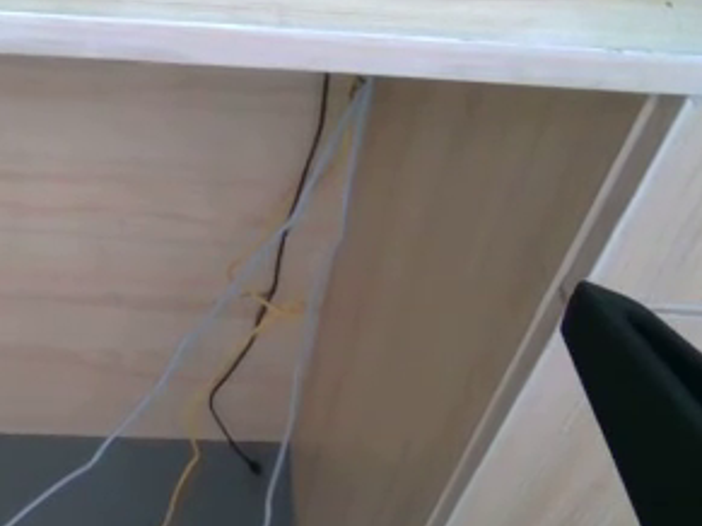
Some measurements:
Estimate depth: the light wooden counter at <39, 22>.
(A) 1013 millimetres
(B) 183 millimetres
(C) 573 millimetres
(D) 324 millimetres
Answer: D
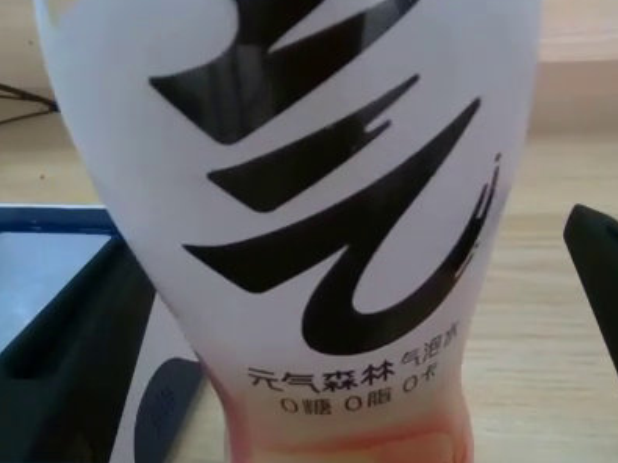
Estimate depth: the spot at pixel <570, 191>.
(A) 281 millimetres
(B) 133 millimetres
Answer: A
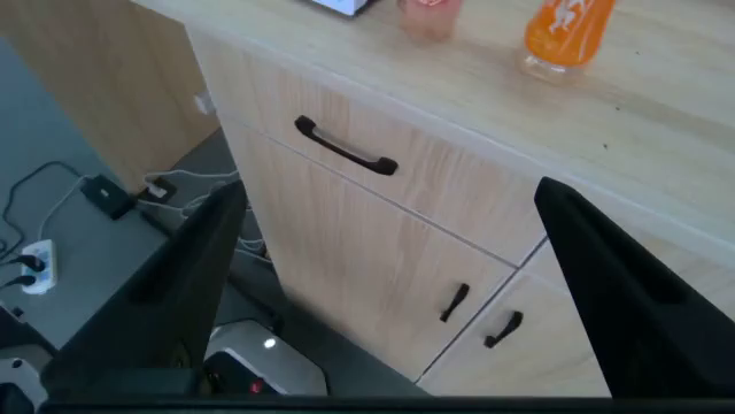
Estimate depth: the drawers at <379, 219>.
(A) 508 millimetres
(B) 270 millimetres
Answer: A
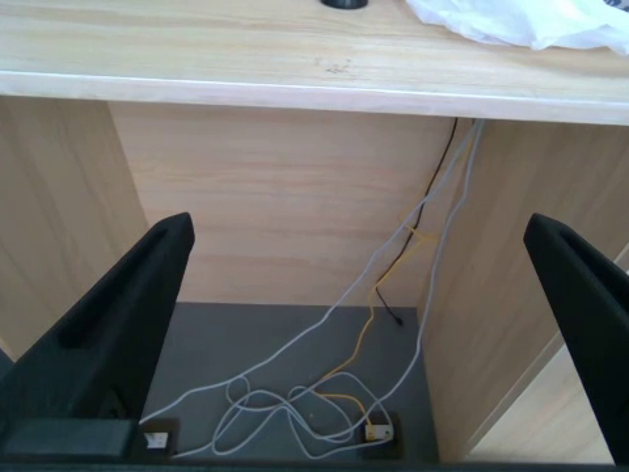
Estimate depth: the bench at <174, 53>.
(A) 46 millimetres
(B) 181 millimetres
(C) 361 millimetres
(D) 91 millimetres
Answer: C
